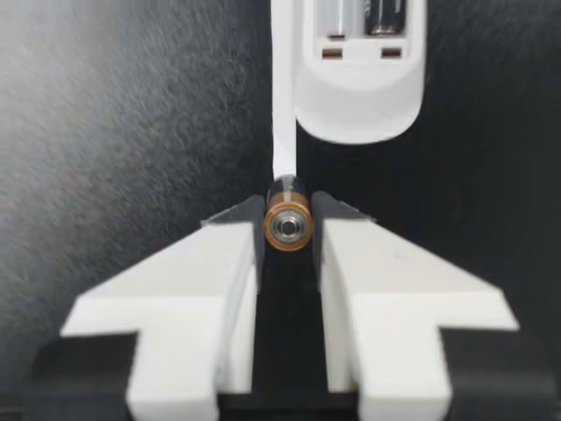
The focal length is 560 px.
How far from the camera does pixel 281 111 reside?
0.697 ft

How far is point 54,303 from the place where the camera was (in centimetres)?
22.8

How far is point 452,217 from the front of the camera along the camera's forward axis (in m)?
0.219

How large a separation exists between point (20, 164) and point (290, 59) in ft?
0.369

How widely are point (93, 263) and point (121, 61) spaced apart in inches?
3.16

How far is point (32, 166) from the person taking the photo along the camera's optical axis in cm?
21.8

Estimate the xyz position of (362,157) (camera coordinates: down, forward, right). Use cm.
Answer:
(-2.4, 21.6, 3.3)

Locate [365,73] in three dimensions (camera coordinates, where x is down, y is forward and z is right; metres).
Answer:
(-0.048, 0.186, 0.029)

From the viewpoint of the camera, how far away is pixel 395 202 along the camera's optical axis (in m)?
0.219

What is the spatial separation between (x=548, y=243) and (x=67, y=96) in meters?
0.196

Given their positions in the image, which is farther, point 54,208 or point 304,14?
point 54,208

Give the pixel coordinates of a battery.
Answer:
(288, 224)

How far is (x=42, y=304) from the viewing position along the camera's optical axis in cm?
22.9

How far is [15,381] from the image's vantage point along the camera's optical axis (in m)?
0.234

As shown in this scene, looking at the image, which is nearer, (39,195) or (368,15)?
(368,15)

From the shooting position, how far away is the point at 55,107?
0.700 feet

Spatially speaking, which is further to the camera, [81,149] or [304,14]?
[81,149]
